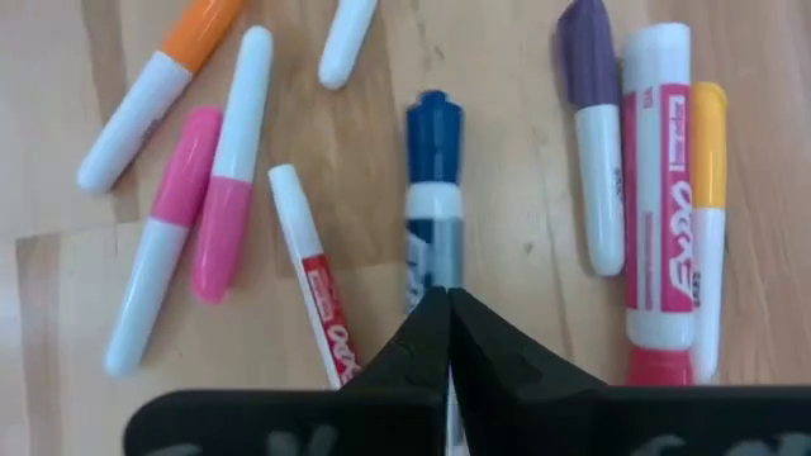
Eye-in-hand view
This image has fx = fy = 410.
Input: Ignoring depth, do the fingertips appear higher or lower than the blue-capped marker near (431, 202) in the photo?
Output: lower
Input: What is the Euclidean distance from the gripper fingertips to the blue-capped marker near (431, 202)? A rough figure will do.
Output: 1 in
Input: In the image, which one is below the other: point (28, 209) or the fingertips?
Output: the fingertips
